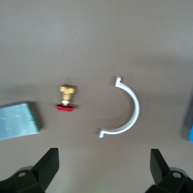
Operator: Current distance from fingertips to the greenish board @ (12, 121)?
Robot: around 40.8 cm
